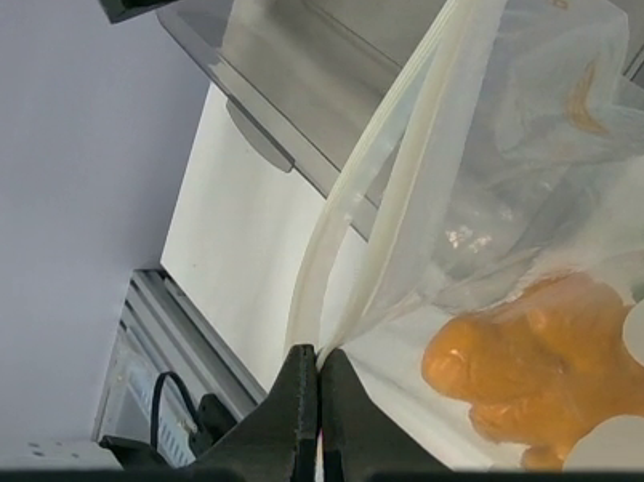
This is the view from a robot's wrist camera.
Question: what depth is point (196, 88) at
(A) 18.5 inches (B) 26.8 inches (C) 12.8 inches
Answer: (B) 26.8 inches

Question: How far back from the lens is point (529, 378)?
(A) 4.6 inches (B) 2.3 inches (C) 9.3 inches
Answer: (C) 9.3 inches

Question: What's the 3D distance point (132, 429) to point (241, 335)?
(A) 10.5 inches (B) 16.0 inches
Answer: (A) 10.5 inches

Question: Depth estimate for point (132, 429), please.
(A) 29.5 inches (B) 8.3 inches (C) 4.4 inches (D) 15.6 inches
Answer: (A) 29.5 inches

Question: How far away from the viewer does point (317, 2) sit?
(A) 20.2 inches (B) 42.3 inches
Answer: (A) 20.2 inches

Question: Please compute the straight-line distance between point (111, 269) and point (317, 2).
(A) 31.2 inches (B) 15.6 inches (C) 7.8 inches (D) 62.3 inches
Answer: (B) 15.6 inches

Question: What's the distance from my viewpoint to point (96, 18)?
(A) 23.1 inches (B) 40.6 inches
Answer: (A) 23.1 inches

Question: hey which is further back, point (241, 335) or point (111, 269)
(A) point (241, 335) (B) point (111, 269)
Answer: (B) point (111, 269)

